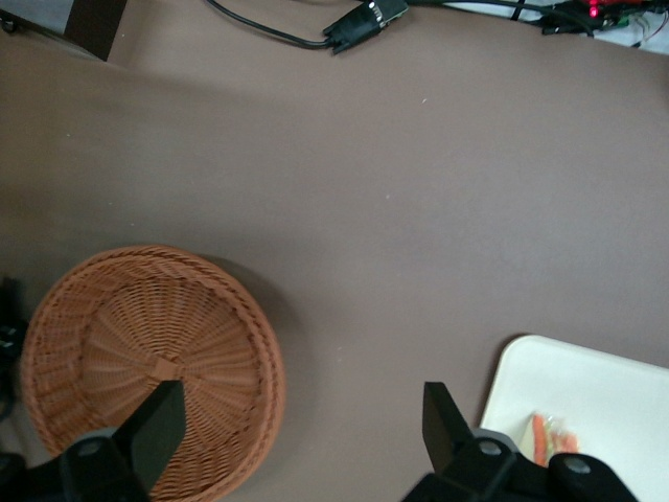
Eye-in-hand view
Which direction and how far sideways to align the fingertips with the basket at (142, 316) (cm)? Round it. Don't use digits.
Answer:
Left: twenty-one centimetres.
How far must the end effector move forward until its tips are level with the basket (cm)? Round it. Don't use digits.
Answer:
Thirty centimetres.
